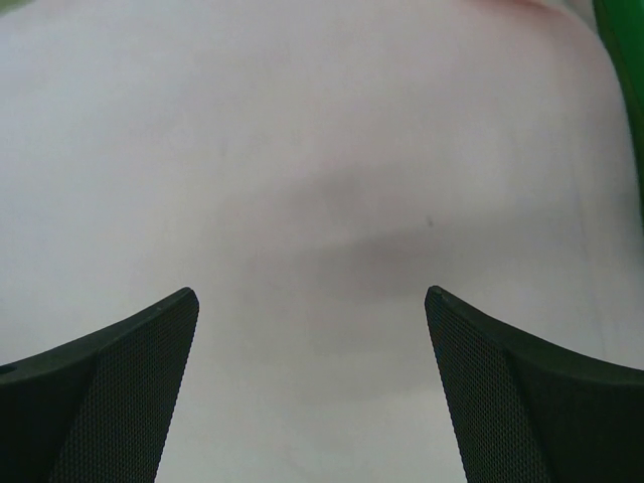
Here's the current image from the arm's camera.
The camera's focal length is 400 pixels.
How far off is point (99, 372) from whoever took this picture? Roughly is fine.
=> Roughly 9 centimetres.
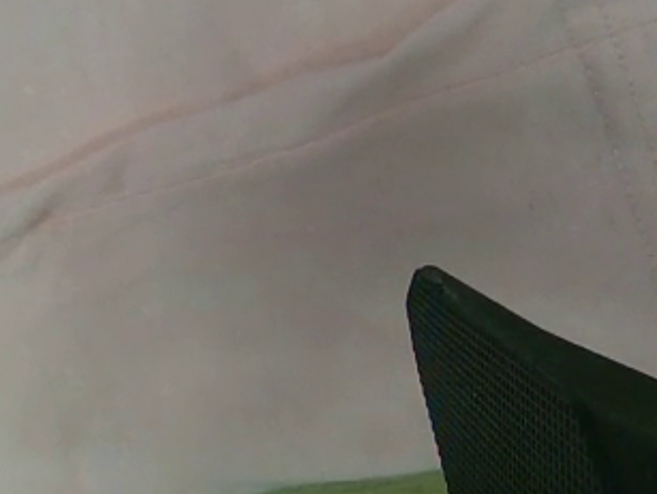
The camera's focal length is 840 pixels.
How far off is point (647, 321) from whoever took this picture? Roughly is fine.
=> Roughly 20 centimetres.
